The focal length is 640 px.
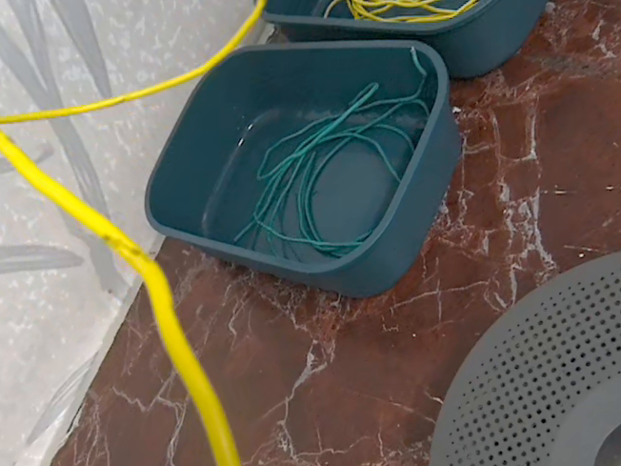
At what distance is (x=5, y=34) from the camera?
0.53 metres

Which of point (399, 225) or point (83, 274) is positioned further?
point (83, 274)

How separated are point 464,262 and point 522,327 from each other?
118mm

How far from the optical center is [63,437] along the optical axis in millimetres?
556

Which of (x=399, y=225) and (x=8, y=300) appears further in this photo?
(x=8, y=300)

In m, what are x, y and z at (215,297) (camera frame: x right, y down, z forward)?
(-0.081, 0.054, 0.536)

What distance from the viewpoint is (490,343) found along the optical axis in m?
0.32

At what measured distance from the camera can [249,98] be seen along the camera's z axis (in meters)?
0.59

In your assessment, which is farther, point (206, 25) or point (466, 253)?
point (206, 25)

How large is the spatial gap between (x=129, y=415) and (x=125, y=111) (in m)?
0.26

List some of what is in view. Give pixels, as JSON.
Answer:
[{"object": "thin yellow cable", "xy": [210, 404]}]

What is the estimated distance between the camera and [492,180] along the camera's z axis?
1.476 ft

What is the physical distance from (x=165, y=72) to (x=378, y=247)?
338 millimetres

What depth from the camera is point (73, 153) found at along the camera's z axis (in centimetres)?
58.0

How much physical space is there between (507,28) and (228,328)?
283 millimetres

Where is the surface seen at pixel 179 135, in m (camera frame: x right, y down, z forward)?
(-0.113, -0.073, 0.559)

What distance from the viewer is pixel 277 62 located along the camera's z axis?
545mm

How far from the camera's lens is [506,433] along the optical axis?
0.961 ft
